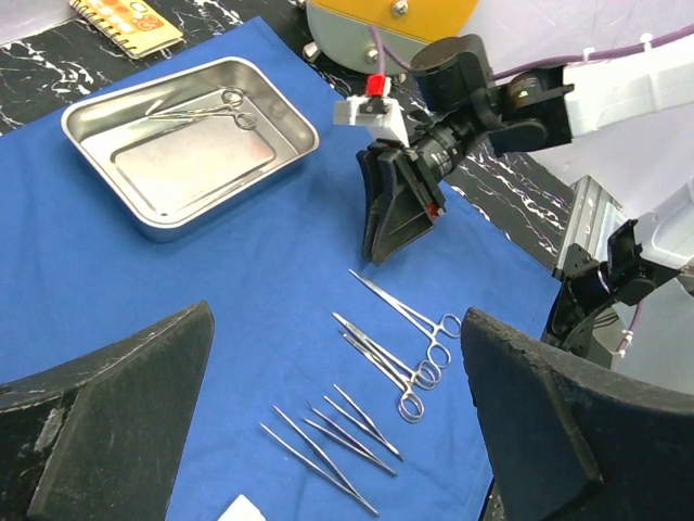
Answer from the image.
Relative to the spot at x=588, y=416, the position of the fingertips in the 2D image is higher.
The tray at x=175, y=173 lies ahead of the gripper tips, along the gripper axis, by 11.4 inches.
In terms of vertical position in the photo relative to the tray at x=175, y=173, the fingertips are further down.
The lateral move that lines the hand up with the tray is 7.0 inches left.
